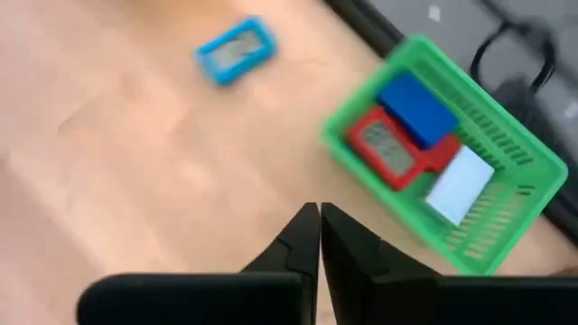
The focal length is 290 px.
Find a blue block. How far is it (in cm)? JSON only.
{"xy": [410, 103], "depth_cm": 23.3}
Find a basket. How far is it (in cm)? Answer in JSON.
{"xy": [476, 244], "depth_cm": 21.7}
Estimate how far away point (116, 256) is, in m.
0.23
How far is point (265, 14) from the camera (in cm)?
27.5
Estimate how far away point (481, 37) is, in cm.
28.4
